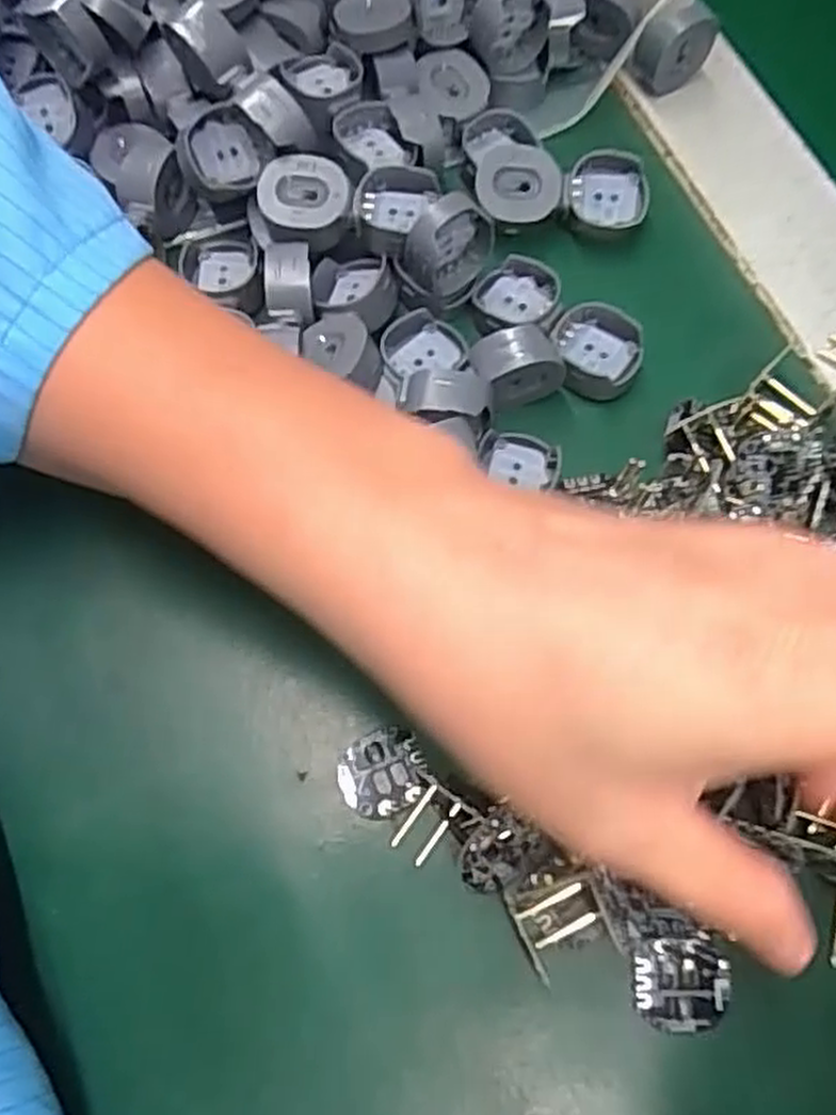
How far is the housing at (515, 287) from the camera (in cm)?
27.1
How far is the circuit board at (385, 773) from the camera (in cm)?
22.8
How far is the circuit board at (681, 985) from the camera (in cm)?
21.1
